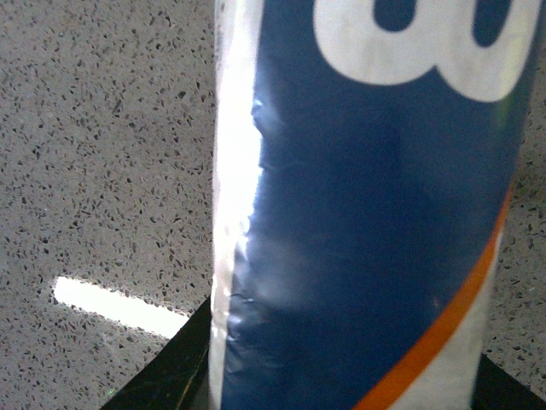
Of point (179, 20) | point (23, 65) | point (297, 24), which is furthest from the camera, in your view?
point (23, 65)

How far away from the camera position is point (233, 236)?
65 mm

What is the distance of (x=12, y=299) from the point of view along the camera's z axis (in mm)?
167

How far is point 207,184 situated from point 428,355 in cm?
9.9

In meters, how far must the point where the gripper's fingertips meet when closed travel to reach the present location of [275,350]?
0.038

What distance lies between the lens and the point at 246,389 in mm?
65

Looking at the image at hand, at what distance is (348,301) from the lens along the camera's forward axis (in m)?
0.062

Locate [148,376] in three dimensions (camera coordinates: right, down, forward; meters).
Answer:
(-0.023, 0.030, 0.061)

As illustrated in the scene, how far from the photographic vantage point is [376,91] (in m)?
0.060

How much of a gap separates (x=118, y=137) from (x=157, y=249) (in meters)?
0.051

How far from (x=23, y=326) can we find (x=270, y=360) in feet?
0.536

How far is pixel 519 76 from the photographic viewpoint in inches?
2.40

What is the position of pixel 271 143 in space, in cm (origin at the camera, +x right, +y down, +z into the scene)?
(0.0, -1.2, 6.1)

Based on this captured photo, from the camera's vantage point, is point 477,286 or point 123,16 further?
point 123,16

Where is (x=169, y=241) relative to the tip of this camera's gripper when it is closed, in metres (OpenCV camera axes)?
(-0.051, -0.009, 0.041)

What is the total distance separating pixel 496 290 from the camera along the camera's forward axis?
0.375 feet

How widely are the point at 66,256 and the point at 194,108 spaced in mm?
92

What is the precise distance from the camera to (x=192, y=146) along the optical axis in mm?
137

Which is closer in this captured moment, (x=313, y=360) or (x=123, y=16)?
(x=313, y=360)

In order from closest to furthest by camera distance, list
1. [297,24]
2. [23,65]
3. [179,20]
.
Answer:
[297,24], [179,20], [23,65]

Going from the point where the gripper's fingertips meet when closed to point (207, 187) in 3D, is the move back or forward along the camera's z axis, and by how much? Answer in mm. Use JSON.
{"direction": "forward", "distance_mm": 36}

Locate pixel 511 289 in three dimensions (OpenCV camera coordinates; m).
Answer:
(0.080, 0.027, 0.113)

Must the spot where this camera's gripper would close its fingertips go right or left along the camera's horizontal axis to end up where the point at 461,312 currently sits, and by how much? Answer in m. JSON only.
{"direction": "right", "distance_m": 0.027}

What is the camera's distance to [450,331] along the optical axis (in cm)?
6.3

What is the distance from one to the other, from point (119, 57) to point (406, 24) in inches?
4.94

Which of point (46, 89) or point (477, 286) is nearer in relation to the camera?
point (477, 286)
